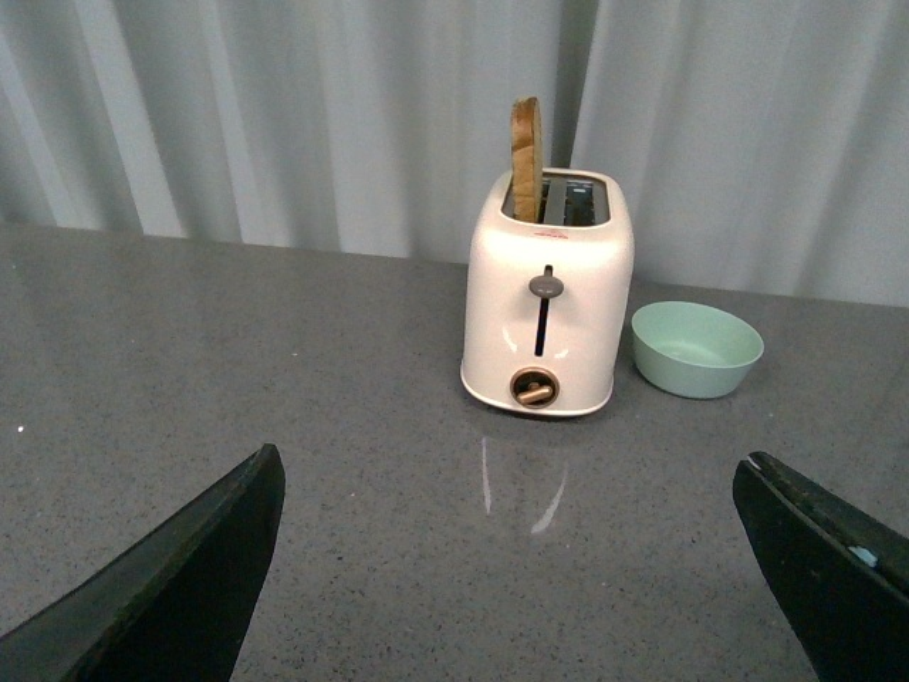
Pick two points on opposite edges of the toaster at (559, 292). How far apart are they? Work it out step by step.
Real size ≈ 12.1 cm
Edges: (468, 282), (626, 300)
Apparent size = √((626 - 468)² + (300 - 282)²) = 159 px
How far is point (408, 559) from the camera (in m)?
0.366
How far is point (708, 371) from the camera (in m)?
0.497
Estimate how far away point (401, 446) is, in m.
0.457
